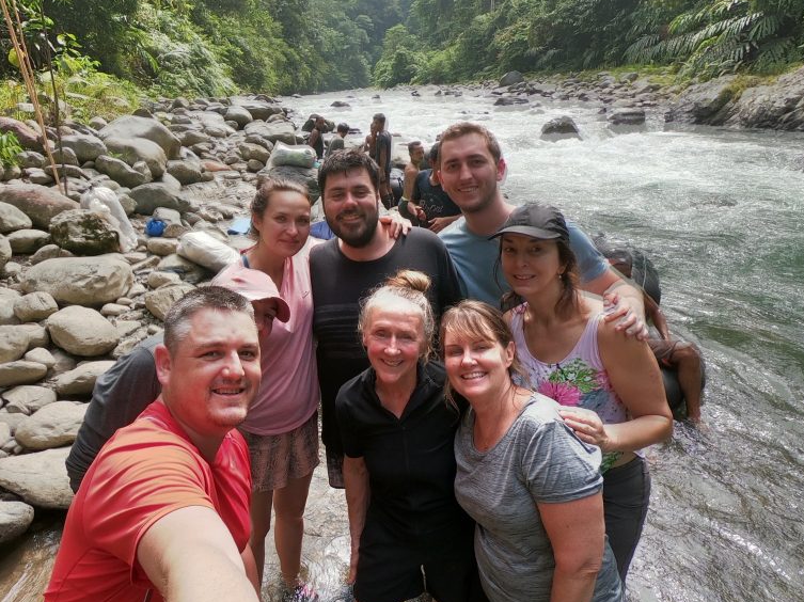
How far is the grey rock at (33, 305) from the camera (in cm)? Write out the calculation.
Opposite edges: (13, 307), (58, 307)
Real span ≈ 38.9 cm
Apparent span = 58 − 13 = 45 px
Focal length ≈ 510 px
Depth = focal length × real span / apparent span = 510 × 38.9 / 45 = 440.9 cm
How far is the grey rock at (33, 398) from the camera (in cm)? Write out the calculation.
Opposite edges: (8, 410), (51, 388)
Real span ≈ 34.4 cm
Apparent span = √((51 − 8)² + (410 − 388)²) = 48 px
Depth = focal length × real span / apparent span = 510 × 34.4 / 48 = 365.5 cm
